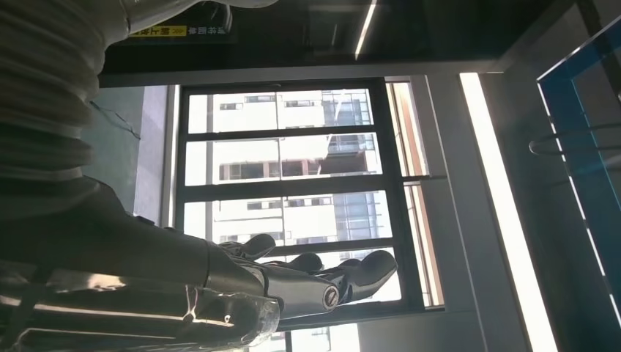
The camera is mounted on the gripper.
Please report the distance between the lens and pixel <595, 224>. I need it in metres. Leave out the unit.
1.32
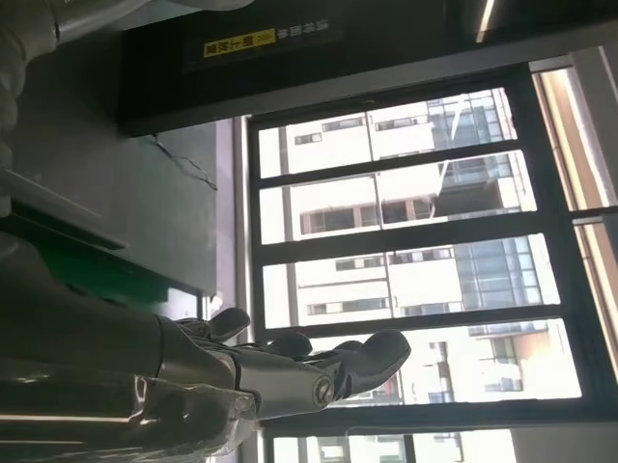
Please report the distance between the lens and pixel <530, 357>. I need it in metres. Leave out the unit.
2.19
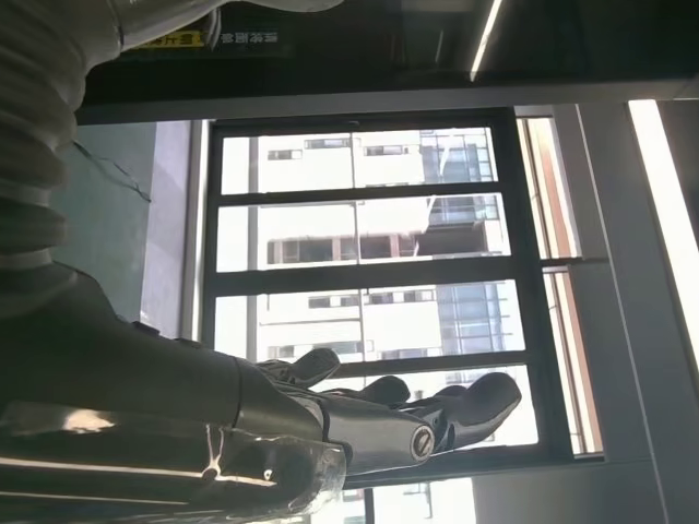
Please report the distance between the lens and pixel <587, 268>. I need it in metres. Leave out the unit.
2.50
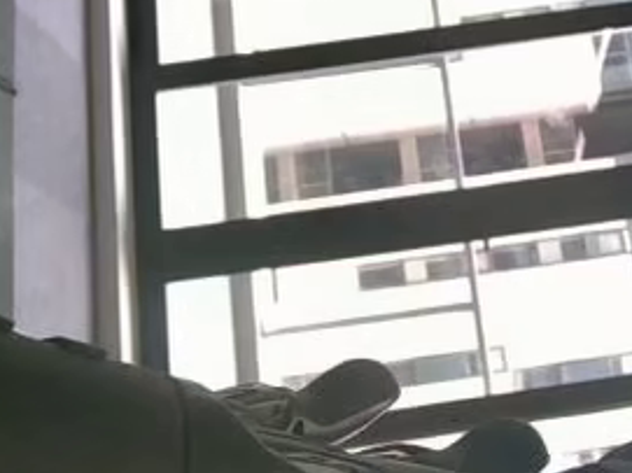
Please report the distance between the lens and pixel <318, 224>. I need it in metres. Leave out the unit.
2.67
